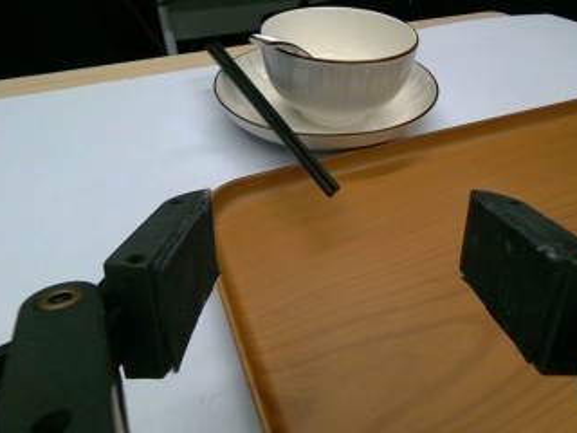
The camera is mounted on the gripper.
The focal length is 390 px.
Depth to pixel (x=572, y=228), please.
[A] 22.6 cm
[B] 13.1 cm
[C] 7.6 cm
A

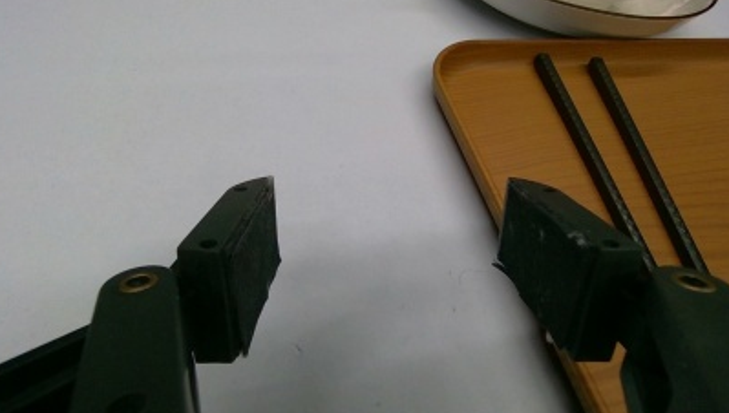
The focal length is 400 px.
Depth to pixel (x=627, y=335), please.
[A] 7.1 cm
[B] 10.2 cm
A

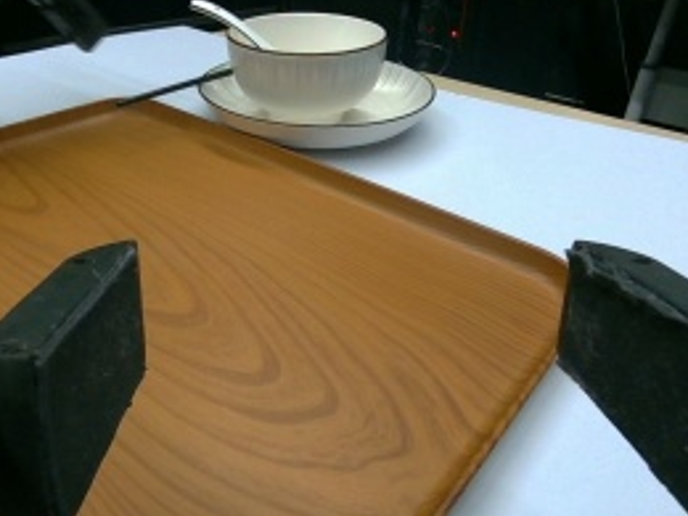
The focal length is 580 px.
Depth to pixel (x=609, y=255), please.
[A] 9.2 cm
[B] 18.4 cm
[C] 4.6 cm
A

